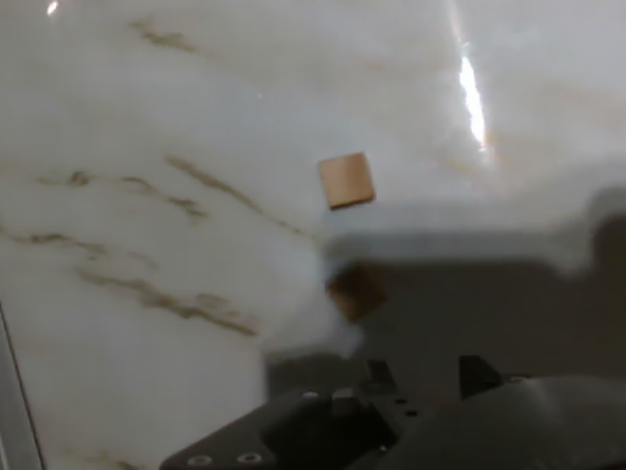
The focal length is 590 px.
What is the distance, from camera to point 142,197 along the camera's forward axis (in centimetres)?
27.9

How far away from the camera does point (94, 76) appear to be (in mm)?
277

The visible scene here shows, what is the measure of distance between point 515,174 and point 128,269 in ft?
0.60

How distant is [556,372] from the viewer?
25.5cm

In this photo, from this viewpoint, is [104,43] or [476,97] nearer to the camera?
[476,97]

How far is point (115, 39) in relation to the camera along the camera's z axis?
27.4 centimetres

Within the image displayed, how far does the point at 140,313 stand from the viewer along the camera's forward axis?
0.932 ft

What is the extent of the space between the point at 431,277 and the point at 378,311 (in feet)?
0.09

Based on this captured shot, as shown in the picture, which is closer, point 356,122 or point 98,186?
point 356,122

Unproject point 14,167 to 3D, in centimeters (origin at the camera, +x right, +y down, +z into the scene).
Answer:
(-14.3, -3.2, 28.8)

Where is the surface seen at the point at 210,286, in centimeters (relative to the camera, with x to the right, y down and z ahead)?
(-4.8, 2.4, 27.7)

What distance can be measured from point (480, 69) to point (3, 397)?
0.912 ft

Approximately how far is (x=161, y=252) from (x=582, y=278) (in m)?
0.19

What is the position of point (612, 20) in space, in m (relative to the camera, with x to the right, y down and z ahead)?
(0.121, -0.087, 0.239)

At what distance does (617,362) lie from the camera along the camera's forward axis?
0.25 meters

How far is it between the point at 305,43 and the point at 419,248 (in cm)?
10.3

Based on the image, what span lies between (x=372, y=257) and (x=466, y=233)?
42 mm

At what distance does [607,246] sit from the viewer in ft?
0.81

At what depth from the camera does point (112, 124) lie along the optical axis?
0.912ft

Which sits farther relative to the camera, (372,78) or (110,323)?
(110,323)

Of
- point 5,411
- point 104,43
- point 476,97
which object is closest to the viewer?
point 476,97

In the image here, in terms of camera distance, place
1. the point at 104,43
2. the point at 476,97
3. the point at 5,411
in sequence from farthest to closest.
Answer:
the point at 5,411 > the point at 104,43 > the point at 476,97

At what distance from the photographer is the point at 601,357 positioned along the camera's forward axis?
0.823ft
